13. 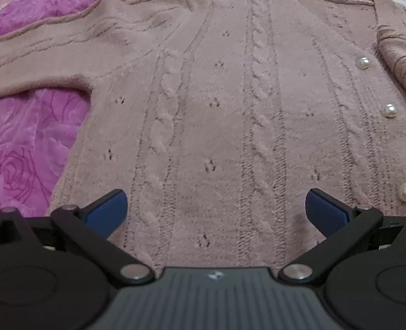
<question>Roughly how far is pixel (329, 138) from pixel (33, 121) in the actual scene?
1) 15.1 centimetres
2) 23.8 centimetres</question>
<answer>2)</answer>
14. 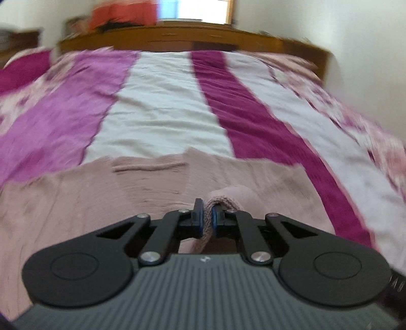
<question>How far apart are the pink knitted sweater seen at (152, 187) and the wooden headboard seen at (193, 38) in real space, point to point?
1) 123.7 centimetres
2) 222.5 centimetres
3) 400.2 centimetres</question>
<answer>2)</answer>
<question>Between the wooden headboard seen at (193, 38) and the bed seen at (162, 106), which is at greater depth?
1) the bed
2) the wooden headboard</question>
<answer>2)</answer>
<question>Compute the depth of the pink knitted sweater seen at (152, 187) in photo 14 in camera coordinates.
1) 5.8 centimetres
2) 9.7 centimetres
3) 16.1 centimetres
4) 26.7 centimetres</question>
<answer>4)</answer>
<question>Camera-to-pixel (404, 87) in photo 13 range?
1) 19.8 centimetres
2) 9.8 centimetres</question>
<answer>1)</answer>
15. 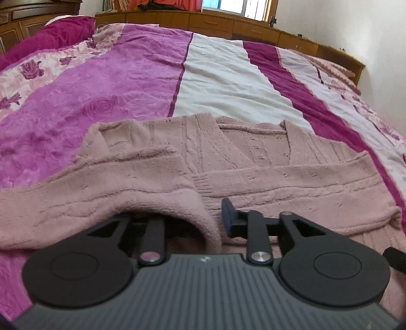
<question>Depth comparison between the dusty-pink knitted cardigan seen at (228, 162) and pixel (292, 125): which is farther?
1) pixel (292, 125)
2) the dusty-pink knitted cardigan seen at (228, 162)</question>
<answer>1)</answer>
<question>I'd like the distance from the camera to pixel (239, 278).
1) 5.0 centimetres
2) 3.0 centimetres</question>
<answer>1)</answer>
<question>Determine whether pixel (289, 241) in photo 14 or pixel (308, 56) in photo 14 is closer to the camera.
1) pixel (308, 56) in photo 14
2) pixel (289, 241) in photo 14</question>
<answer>2)</answer>
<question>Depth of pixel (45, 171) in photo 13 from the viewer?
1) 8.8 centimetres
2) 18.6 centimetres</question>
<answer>2)</answer>
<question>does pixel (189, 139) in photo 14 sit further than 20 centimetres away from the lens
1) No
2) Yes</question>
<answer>2)</answer>
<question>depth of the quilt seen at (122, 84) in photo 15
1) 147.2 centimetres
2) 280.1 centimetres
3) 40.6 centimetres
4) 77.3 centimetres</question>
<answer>3)</answer>
